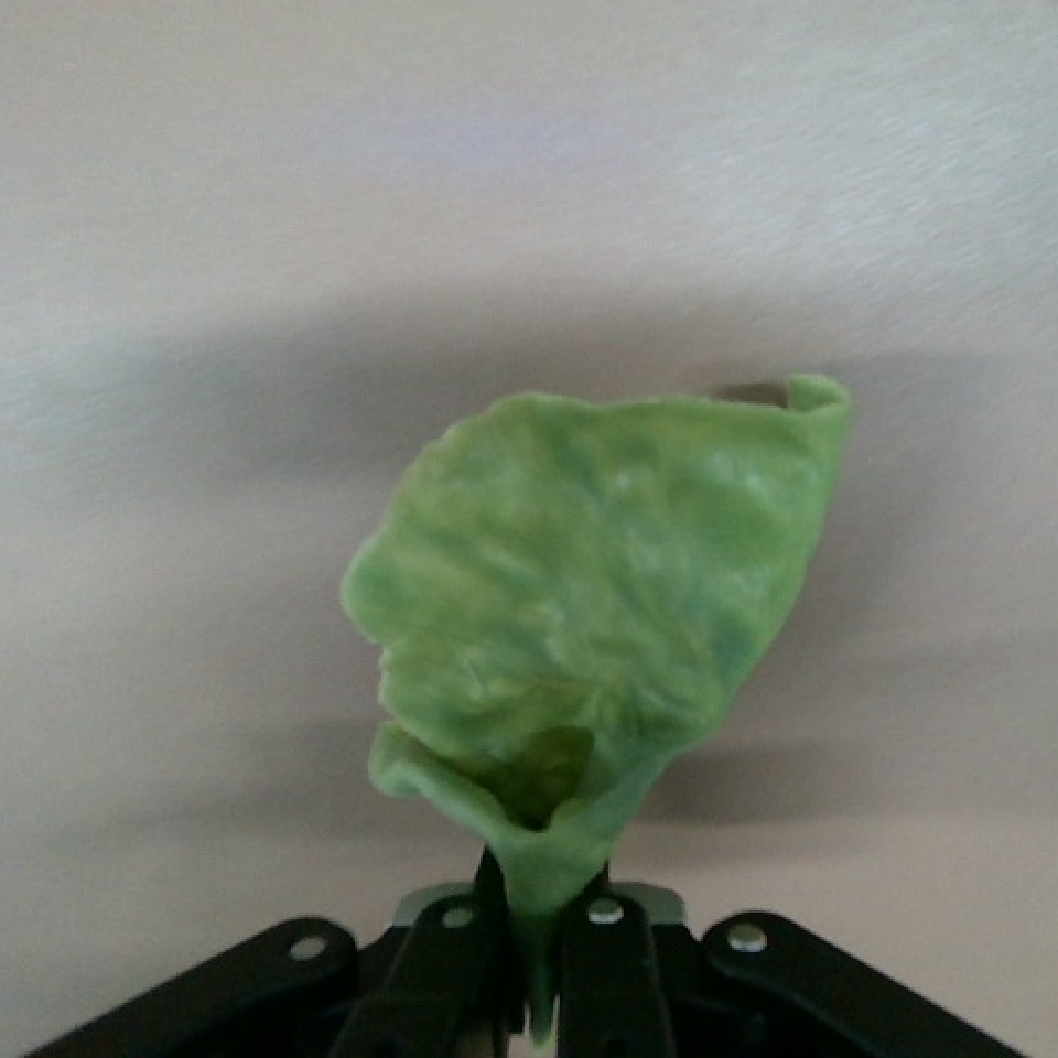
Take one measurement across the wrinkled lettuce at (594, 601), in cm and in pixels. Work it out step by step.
Real size ≈ 5.5 cm
Edges: (413, 463), (728, 704)
Size in pixels = √((728 - 413)² + (704 - 463)²) = 397 px
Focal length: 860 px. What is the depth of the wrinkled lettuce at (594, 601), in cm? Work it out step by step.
Depth = focal length · real size / size in pixels = 860 · 5.5 / 397 = 11.9 cm
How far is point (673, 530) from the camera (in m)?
0.115
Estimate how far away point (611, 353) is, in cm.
14.8
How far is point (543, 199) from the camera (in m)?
0.142
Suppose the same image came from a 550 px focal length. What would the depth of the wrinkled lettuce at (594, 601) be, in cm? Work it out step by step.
Depth = focal length · real size / size in pixels = 550 · 5.5 / 397 = 7.6 cm
